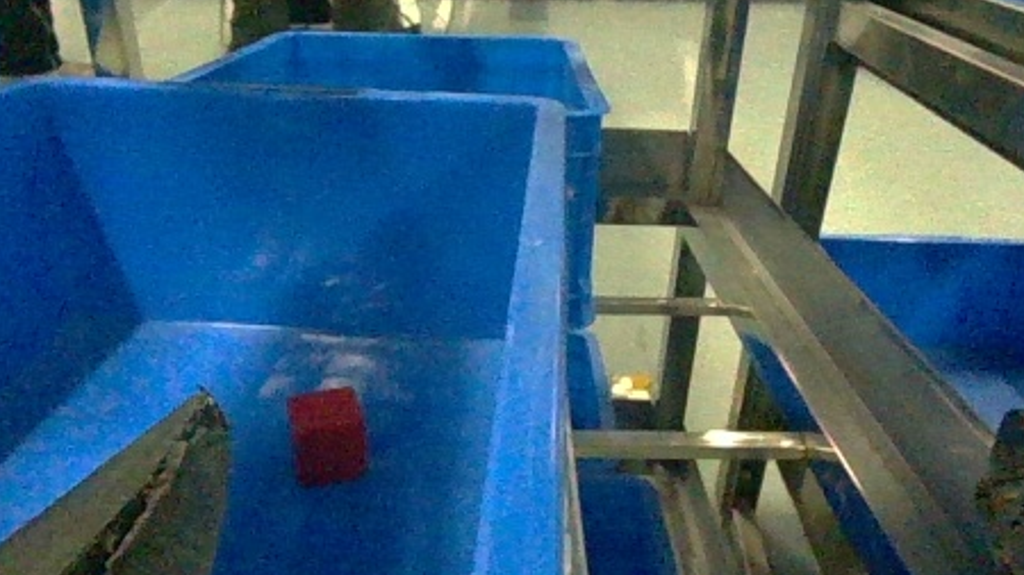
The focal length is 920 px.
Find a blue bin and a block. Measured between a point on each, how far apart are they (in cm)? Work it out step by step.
Blue bin: at (78, 189), depth: about 60.2 cm
Block: at (331, 435), depth: about 47.0 cm
Gap in the image plane: about 23.6 cm
Depth gap = 60.2 - 47.0 = 13.2 cm
Straight-line distance = sqrt(gap in the image plane^2 + depth gap^2) = sqrt(23.6^2 + 13.2^2) = 27.0 cm
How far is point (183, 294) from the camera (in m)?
0.63
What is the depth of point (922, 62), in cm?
72.5
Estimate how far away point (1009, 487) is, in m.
0.10
